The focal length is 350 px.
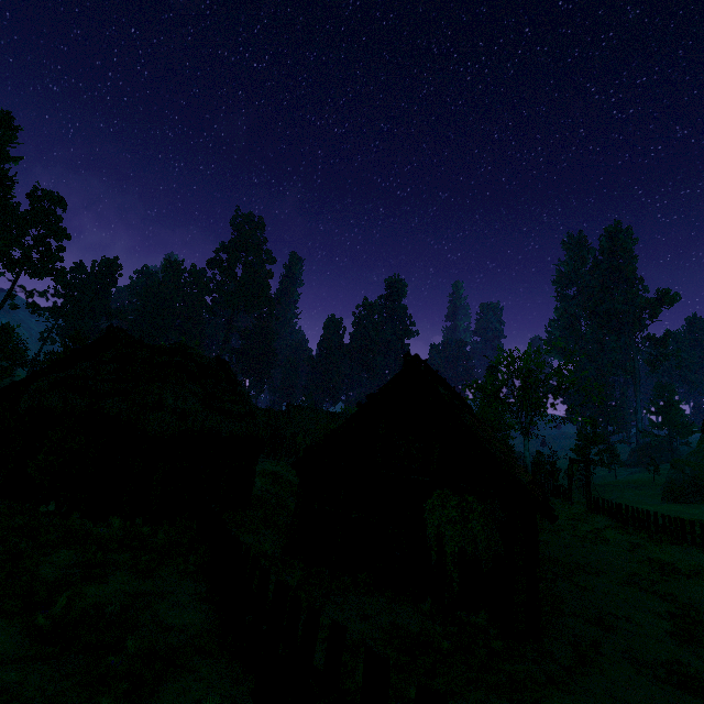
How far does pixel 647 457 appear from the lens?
75.8 metres

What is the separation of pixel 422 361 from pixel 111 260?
8408 centimetres

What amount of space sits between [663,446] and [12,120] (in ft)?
410

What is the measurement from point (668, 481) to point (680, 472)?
1.63 m

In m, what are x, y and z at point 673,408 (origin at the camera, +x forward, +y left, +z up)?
(67.56, -61.76, -10.87)

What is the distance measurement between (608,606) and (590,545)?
9.07 metres

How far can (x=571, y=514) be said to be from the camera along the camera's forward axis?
85.7ft

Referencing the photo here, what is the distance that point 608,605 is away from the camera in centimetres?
1295

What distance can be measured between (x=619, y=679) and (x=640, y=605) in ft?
23.8

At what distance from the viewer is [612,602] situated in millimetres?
13344

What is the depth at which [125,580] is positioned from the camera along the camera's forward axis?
678 cm

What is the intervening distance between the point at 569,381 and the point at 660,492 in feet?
87.8

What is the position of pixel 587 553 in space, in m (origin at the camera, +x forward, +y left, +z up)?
(19.56, -13.11, -11.22)

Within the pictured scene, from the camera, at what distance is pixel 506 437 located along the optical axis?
5928 centimetres

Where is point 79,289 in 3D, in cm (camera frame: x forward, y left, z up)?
(6506, 5032, 1149)

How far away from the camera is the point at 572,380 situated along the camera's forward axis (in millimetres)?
35844

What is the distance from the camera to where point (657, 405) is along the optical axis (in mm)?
71375

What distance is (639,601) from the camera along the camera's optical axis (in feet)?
45.6
